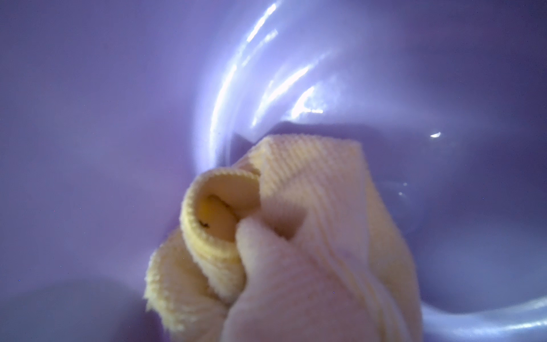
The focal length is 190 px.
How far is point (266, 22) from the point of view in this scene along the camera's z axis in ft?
0.246

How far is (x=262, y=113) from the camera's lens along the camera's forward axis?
84 millimetres

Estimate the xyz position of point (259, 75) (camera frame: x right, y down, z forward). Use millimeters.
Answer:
(-4, -36, 80)

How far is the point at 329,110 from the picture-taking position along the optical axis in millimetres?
79

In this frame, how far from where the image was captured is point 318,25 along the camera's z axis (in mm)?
73

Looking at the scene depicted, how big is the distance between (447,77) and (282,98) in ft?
0.198

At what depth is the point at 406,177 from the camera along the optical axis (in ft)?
0.267

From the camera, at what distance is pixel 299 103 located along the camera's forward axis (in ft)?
0.265

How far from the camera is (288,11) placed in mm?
73

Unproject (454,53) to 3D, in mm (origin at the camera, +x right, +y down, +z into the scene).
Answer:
(66, -38, 68)

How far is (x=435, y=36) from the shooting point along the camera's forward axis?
0.068 meters

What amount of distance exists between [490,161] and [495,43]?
0.126 feet

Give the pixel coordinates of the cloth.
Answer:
[310,225]

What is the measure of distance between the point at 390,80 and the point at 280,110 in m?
0.044
